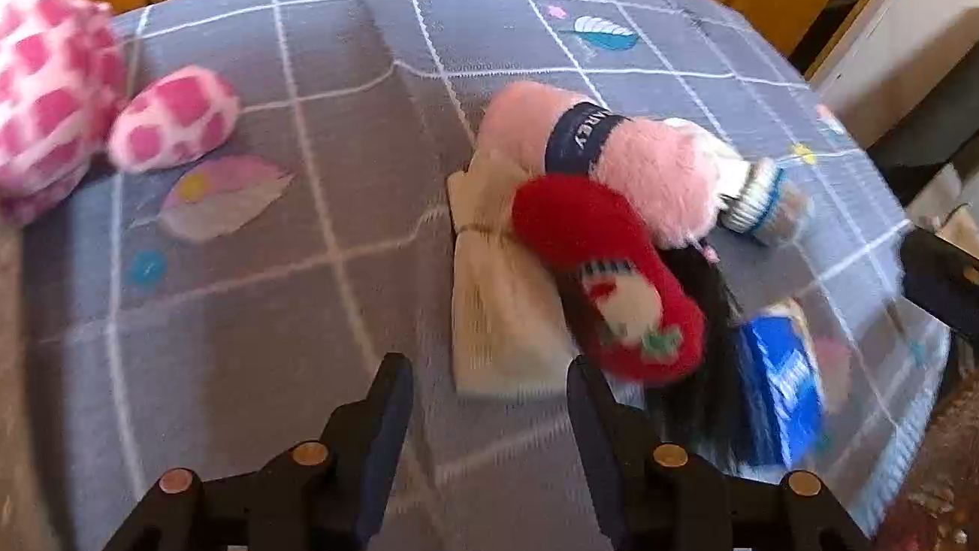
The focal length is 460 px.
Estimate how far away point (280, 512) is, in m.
0.06
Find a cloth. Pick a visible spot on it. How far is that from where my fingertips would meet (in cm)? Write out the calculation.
Where the fingertips would meet: pixel (487, 359), depth ~ 13.1 cm
Cloth: pixel (511, 342), depth ~ 15.5 cm
Forward = object depth - fingertip depth = 15.5 - 13.1 = 2.4 cm
Right of the fingertips ~ 0.8 cm
Down from the fingertips ~ 0.0 cm
Distance = sqrt(forward**2 + right**2 + down**2) = sqrt(2.4**2 + 0.8**2 + 0.0**2) = 2.5 cm
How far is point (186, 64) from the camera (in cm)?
22.2
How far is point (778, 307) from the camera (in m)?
0.17
